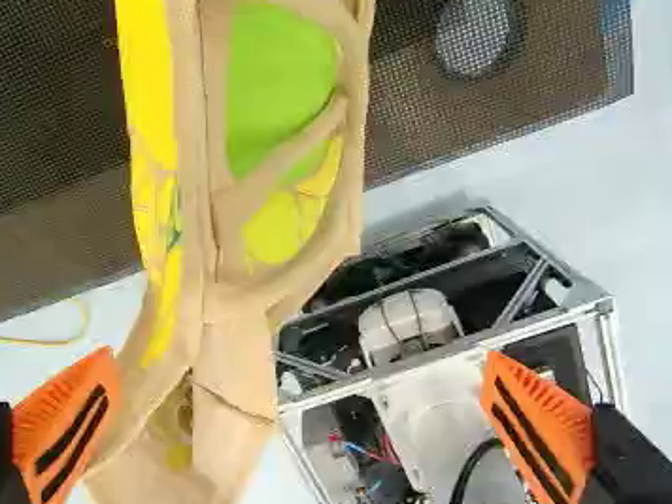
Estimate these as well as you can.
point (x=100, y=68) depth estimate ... 16.9 inches
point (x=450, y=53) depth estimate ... 17.5 inches
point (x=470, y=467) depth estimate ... 22.8 inches
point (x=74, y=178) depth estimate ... 18.4 inches
